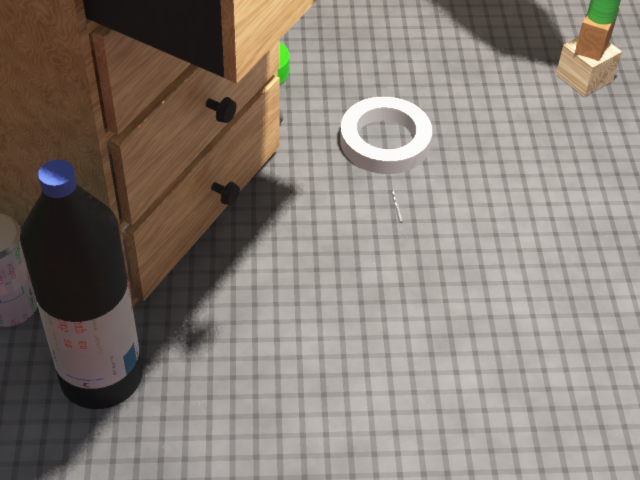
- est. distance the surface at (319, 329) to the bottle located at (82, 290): 0.32 meters.
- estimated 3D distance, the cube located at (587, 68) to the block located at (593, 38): 0.04 meters.
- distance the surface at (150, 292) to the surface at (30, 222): 0.28 meters.
